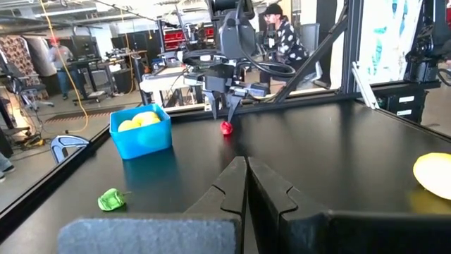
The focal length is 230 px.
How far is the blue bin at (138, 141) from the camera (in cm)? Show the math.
Actual span: about 11.7 cm
Edges: (112, 138), (171, 123)
Apparent span = sqrt((171 - 112)^2 + (138 - 123)^2) = 61 px
Depth = focal length * actual span / apparent span = 230 * 11.7 / 61 = 44.1 cm
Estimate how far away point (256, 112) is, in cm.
64.5
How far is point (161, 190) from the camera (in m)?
0.355
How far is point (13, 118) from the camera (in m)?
3.275
